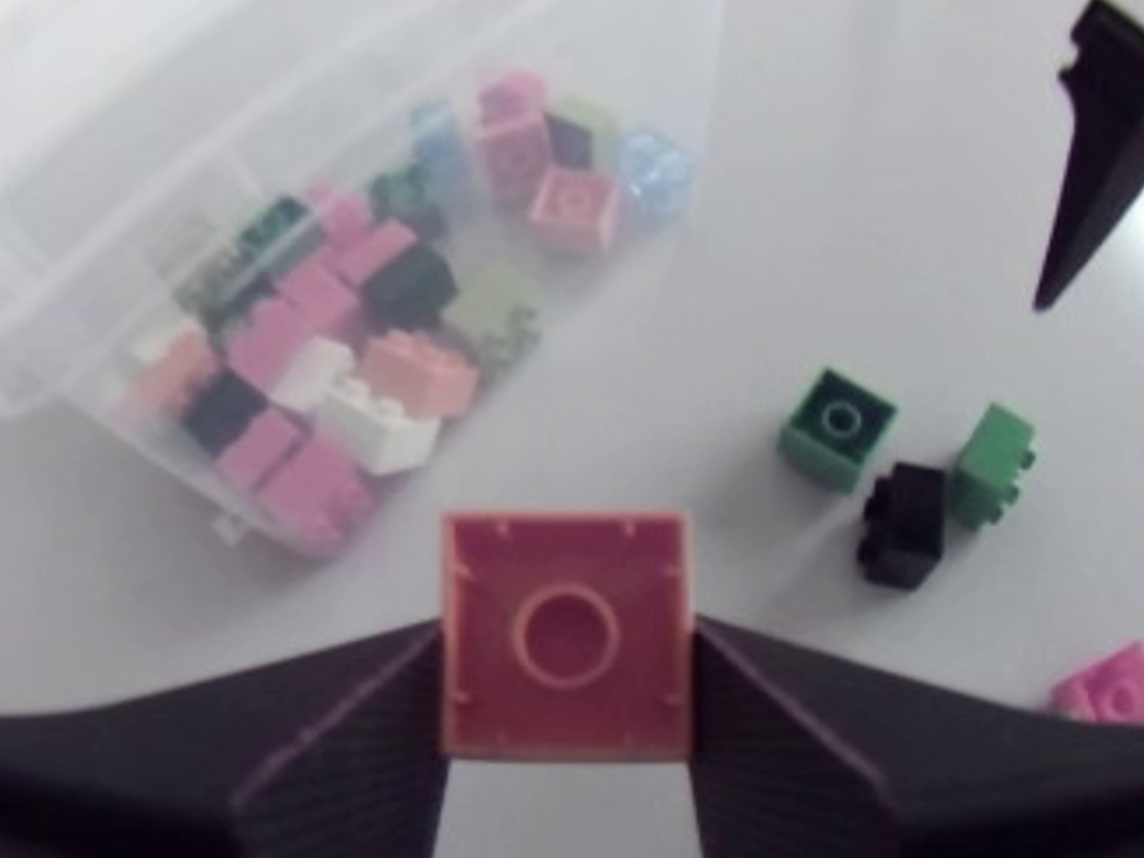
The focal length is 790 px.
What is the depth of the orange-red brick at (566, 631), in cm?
10.3
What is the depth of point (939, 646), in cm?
23.7
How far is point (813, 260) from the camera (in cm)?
32.5
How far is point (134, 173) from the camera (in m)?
0.274
